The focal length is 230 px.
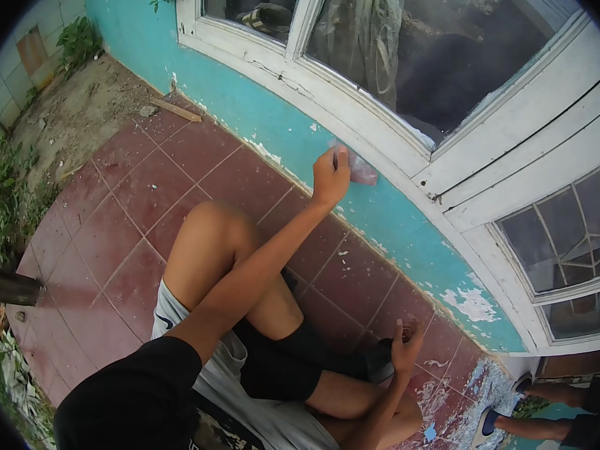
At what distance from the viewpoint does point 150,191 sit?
53.5 centimetres

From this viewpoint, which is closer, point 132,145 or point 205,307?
point 205,307

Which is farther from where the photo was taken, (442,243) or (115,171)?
(115,171)

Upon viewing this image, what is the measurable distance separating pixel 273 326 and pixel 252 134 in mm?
477

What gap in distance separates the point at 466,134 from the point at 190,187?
616 millimetres

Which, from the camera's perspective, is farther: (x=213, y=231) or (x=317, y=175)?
(x=317, y=175)

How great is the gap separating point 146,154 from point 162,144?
2.43 inches

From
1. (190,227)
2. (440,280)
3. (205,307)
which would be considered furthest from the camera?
(440,280)

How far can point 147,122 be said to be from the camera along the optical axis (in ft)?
1.937

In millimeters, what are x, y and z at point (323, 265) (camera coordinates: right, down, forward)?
(59, 104, 586)

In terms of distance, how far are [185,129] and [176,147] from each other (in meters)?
0.071

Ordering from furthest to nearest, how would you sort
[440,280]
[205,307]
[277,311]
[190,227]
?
[440,280] → [277,311] → [190,227] → [205,307]

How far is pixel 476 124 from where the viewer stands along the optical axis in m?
0.217

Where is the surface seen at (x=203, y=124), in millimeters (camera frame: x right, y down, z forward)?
(-308, -319, 634)

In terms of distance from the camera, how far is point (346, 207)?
0.568 meters

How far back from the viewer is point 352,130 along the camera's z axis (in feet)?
1.246

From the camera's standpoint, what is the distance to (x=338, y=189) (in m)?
0.381

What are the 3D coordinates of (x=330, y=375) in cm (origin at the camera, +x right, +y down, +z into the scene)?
(6.0, 30.8, 39.5)

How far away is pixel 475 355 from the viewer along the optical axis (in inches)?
23.62

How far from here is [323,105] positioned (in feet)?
1.233

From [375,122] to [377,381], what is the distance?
537 mm

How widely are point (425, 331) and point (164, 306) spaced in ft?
2.296

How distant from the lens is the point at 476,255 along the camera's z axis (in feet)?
1.213
